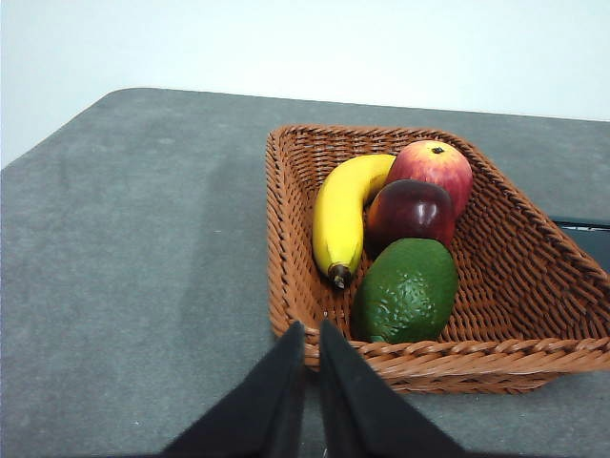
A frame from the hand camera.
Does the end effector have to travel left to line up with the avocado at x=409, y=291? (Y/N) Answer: N
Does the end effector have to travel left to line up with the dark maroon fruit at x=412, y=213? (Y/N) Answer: N
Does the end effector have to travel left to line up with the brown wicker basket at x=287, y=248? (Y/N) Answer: Y
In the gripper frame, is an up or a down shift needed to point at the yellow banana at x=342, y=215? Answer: down
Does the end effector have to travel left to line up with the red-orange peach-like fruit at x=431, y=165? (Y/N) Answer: N
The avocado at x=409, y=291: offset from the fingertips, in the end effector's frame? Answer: 2.0 inches right, 1.6 inches down and 3.9 inches forward
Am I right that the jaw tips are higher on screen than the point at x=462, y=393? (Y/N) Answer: Y
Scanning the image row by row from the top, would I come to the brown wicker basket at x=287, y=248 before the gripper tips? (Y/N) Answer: Y
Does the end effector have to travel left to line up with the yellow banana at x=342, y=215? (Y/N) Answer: N
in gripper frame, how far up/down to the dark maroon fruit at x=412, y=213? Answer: 0.8 inches down
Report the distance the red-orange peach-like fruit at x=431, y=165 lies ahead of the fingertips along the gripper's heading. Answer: about 8.9 inches
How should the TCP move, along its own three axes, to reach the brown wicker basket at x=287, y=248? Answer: 0.6 inches left, 1.0 inches down and 4.7 inches forward
